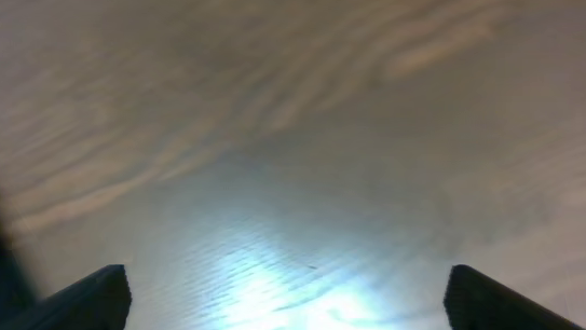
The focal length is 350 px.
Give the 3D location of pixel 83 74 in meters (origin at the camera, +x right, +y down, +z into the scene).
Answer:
(-0.190, -0.082, 0.312)

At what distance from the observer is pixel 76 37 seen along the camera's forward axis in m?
0.306

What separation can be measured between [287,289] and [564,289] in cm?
26.5

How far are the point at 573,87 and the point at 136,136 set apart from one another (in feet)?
1.277

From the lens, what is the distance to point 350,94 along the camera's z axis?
0.310 meters

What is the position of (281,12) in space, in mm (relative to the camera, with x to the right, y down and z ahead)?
(-10, -131, 299)

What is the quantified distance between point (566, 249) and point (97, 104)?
45.5cm

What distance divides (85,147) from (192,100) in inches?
4.44

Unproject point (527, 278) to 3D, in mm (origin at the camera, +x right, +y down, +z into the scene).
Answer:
(223, 108, 335)

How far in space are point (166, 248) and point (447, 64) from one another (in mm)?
309

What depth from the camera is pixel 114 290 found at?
8.7 cm

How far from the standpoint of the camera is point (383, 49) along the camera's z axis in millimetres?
302

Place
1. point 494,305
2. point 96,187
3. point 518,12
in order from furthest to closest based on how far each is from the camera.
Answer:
point 96,187 → point 518,12 → point 494,305

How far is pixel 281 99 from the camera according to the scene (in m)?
0.312

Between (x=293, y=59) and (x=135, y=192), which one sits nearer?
(x=293, y=59)

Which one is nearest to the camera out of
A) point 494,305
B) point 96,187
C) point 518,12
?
point 494,305

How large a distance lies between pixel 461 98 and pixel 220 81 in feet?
0.696

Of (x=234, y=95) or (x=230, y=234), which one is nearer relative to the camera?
(x=234, y=95)

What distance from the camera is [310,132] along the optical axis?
12.44 inches

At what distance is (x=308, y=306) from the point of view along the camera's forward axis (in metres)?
0.346

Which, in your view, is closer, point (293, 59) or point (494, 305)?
point (494, 305)

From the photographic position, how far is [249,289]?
34.4cm

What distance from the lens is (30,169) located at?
0.328 metres
